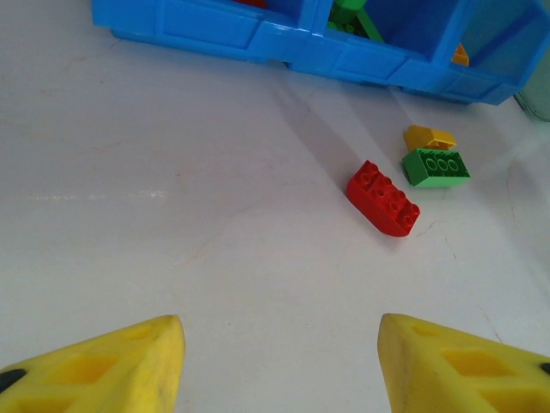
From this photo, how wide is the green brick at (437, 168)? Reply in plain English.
A grasp on the green brick at (437, 168) requires a jaw opening of about 3.7 cm.
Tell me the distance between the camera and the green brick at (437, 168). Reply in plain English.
Relative to the camera, the green brick at (437, 168) sits at a depth of 32.0 cm.
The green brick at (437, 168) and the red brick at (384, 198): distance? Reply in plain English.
distance from the green brick at (437, 168) to the red brick at (384, 198) is roughly 8.9 cm
